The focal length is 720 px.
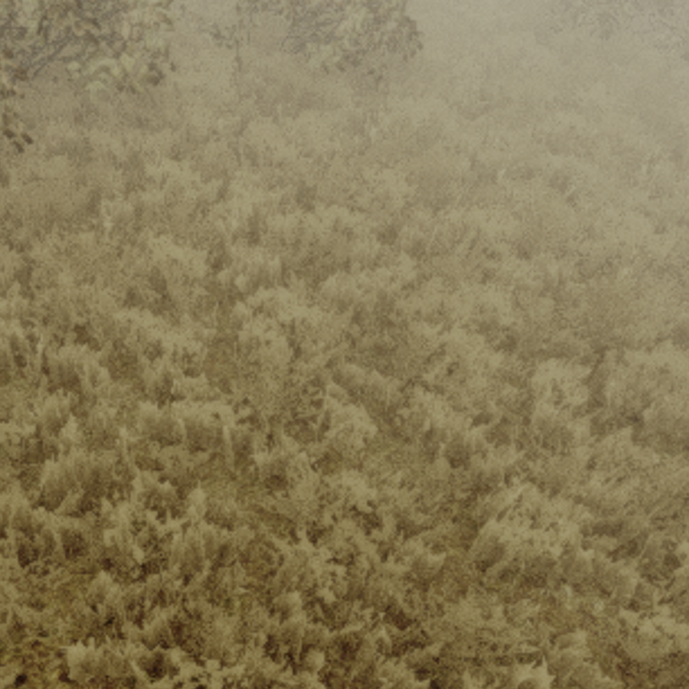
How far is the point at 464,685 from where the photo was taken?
3.85 m

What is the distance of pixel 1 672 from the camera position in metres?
3.32

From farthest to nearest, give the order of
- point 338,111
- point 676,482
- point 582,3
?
point 582,3, point 338,111, point 676,482

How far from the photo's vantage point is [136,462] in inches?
190

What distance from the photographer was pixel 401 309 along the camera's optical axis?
246 inches

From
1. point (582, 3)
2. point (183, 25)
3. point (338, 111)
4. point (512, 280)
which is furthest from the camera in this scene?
point (582, 3)

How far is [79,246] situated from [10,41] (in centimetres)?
414

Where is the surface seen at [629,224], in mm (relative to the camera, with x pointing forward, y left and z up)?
(7969, -2762, 1195)

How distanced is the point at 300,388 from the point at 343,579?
1.66 m

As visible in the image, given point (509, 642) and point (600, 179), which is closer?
point (509, 642)

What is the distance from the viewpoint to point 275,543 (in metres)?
4.19

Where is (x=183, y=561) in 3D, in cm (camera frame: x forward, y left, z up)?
(419, 98, -131)

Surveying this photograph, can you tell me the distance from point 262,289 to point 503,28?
8.79 metres

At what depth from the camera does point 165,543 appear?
13.6ft

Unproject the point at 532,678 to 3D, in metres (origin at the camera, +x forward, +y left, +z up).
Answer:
(4.13, -0.98, -1.83)

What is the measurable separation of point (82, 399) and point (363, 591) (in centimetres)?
245

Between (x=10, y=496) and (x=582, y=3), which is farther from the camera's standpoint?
(x=582, y=3)

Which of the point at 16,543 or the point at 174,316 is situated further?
the point at 174,316

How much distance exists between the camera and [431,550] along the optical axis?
4.42m

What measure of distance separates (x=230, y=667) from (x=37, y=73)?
6.98 metres

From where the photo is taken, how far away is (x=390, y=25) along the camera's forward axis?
38.2ft

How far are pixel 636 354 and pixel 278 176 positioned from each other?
384 cm

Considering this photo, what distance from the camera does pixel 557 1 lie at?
12.9 metres
